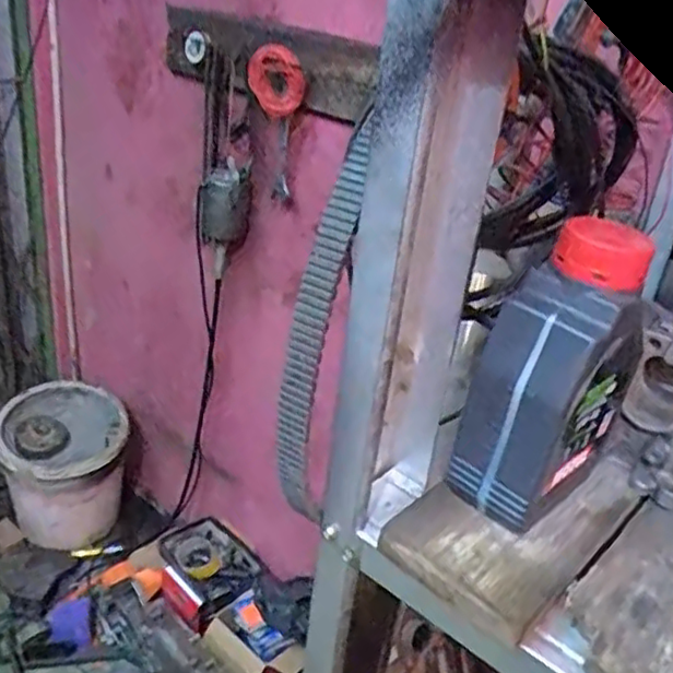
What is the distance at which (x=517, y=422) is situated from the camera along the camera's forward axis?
16.78 inches

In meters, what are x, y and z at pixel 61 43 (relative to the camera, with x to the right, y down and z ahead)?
(-0.496, -0.530, 1.301)

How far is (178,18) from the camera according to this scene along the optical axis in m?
1.13

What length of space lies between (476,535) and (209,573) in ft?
4.15

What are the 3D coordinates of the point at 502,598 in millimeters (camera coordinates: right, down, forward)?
(95, 149, 411)

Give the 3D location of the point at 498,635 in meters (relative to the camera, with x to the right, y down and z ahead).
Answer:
(0.092, 0.169, 0.408)

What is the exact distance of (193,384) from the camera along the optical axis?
198.2cm

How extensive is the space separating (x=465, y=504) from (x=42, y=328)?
153.2 centimetres

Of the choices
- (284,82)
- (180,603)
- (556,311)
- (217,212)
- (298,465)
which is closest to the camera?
(556,311)

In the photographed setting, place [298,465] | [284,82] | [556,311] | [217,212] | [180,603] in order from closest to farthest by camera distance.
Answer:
[556,311] → [298,465] → [284,82] → [217,212] → [180,603]

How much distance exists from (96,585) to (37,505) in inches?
9.13

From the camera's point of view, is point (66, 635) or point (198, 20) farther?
point (66, 635)

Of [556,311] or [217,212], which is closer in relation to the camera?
[556,311]

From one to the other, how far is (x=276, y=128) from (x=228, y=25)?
17.6 centimetres

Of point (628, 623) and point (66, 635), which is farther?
point (66, 635)

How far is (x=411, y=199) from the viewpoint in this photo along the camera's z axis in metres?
0.36

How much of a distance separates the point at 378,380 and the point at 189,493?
1.35 meters

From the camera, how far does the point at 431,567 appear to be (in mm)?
434

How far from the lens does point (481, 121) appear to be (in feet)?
1.31

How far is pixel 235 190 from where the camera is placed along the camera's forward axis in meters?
1.22

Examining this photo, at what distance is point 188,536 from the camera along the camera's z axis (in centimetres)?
163.2

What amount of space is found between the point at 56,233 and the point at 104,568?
781 millimetres

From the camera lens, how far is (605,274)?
1.314 ft
